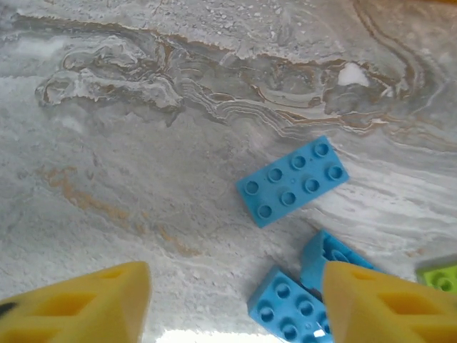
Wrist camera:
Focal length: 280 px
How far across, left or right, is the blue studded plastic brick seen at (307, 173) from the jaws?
0.044 m to the right
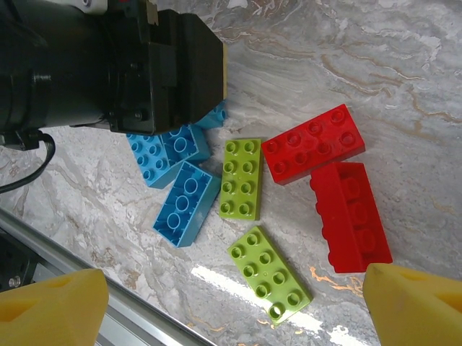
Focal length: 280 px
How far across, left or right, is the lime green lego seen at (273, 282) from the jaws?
0.028 m to the right
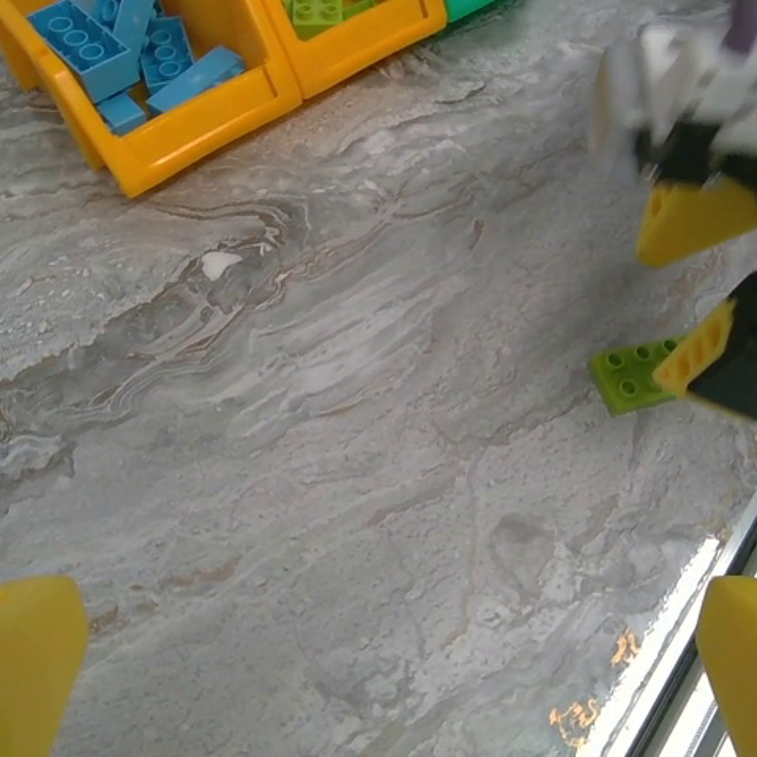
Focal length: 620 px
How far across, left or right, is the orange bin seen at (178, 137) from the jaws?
0.116 m to the left
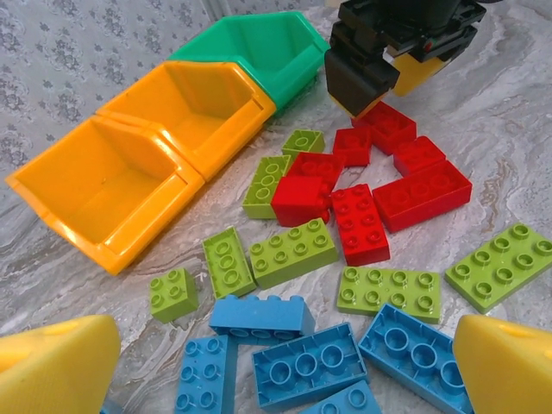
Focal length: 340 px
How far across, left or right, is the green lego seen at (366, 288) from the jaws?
0.056 m to the right
